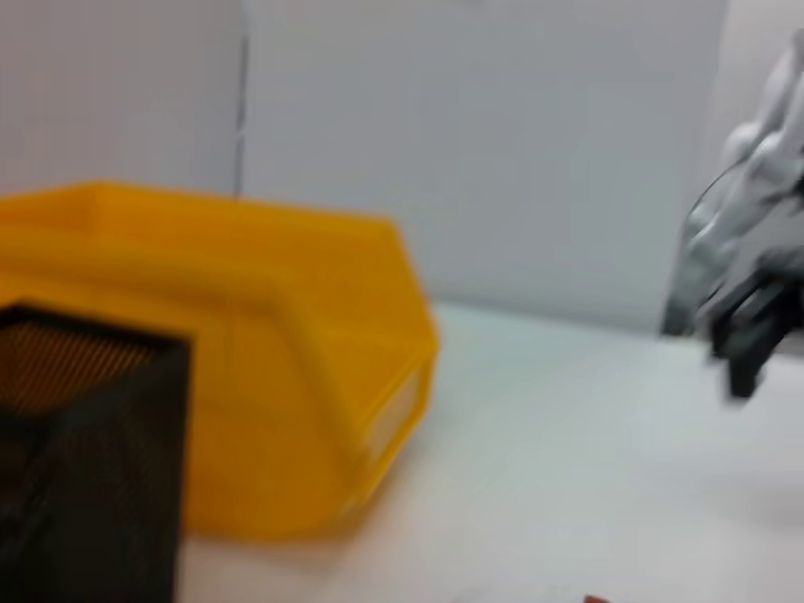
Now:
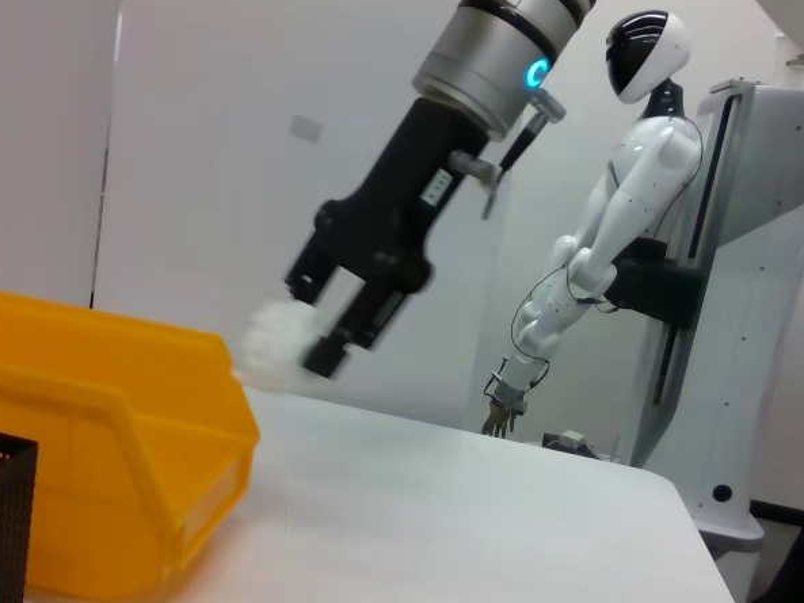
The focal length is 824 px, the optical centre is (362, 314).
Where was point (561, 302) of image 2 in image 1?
[742, 202]
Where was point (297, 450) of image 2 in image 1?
[473, 363]
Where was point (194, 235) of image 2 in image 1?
[342, 128]
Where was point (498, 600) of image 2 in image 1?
[755, 539]
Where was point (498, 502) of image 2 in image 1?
[726, 420]
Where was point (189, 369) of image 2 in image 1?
[355, 264]
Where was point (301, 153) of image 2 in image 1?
[462, 21]
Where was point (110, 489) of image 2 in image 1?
[278, 401]
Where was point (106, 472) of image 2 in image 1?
[272, 379]
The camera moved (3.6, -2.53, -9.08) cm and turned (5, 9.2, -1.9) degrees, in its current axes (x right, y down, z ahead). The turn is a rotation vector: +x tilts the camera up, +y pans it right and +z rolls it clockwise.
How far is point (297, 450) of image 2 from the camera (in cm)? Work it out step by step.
Same point in image 1: (473, 363)
Lens distortion: small
Without the rotation = (473, 363) rotated by (-5, -9.2, 1.9) degrees = (337, 437)
Shift in x = 337 - 297 = 40 px
Pixels from centre = 337 - 362 = -25 px
Depth = (focal length * move right - pixels from centre * move ahead) / shift = (824 * 3.6 - (-25) * (-9.08)) / 40 = (2966.4 - 227) / 40 = 2739.4 / 40 = 68.5 cm
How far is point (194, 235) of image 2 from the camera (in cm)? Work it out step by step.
Same point in image 1: (342, 128)
Lens distortion: small
Without the rotation = (342, 128) rotated by (-5, -9.2, 1.9) degrees = (214, 197)
Shift in y = 197 - 235 = -38 px
Pixels from centre = 197 - 314 = -117 px
Depth = (focal length * move down - pixels from centre * move ahead) / shift = (824 * (-2.53) - (-117) * (-9.08)) / (-38) = (-2084.72 - 1062.36) / (-38) = -3147.08 / (-38) = 82.8 cm
